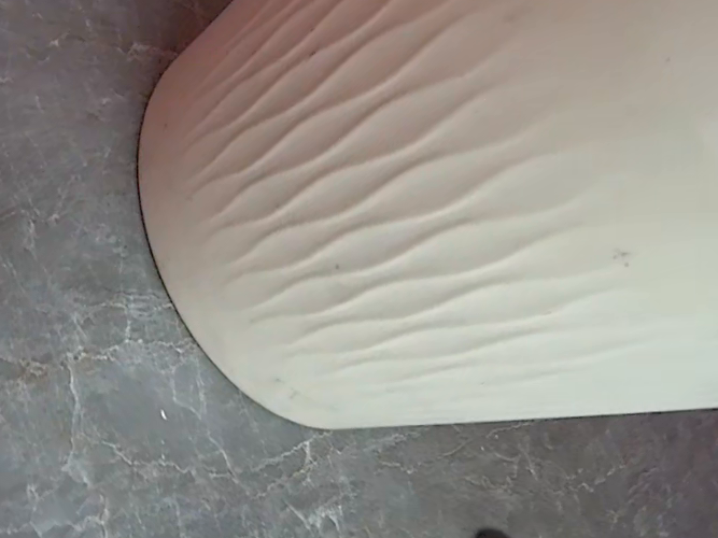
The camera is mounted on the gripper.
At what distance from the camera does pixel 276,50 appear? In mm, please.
289
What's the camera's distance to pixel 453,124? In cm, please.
24.1
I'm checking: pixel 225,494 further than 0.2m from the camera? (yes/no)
Yes.
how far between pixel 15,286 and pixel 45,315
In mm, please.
18
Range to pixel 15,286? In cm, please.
28.9
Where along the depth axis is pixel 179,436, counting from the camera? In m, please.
0.336
